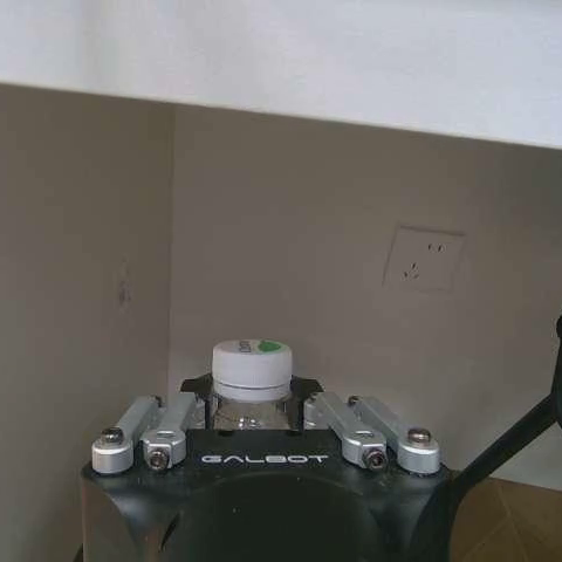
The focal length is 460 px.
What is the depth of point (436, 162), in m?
0.514
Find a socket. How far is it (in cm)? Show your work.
Position in the image: (425, 259)
Opposite edges: (387, 255), (458, 265)
Size in pixels = √((458 − 387)² + (265 − 255)²) = 72 px
Physical size ≈ 8.6 cm
Depth = focal length × physical size / size in pixels = 460 × 8.6 / 72 = 54.9 cm
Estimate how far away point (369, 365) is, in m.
0.631
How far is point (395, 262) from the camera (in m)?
0.562
